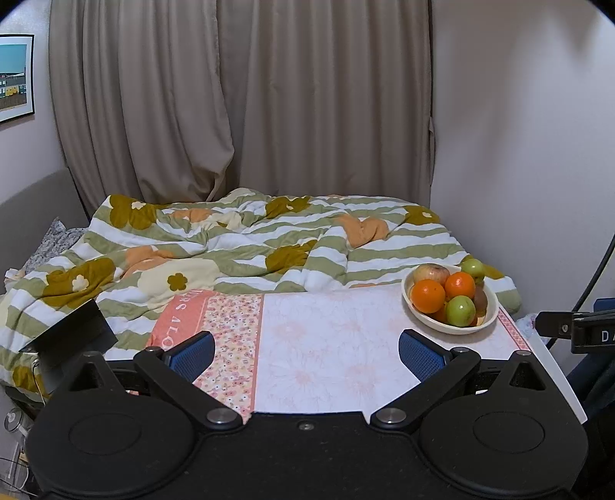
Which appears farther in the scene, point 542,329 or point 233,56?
point 233,56

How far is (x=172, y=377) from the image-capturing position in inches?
3.10

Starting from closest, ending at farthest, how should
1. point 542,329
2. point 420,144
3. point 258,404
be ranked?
point 542,329, point 258,404, point 420,144

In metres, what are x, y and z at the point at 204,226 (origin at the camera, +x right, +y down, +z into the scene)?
(-0.426, -0.173, 1.137)

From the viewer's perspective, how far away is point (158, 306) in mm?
818

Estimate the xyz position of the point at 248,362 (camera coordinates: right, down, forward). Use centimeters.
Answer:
(-9.0, 14.6, 42.1)

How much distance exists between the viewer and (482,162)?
3.331 feet

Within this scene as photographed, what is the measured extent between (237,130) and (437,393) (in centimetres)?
154.1

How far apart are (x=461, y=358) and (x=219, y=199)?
5.267 ft

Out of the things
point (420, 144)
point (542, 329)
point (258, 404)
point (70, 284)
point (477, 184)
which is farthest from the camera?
point (420, 144)

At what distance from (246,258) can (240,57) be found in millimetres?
1075

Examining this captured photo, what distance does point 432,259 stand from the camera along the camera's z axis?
98.6 cm

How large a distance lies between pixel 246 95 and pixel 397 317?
1.33 meters

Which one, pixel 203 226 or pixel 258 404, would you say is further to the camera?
pixel 203 226

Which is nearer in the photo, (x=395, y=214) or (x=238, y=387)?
(x=238, y=387)

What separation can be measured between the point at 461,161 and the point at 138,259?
147.6 cm

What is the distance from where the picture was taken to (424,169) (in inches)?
57.93

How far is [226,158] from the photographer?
4.370ft

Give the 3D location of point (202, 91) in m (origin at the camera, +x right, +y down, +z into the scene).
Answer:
(-0.513, -0.869, 1.150)

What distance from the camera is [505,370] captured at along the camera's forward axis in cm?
7.5

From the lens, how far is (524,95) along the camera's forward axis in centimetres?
65.9

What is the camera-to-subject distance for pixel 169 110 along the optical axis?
1.20 metres

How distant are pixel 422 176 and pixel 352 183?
0.42 metres
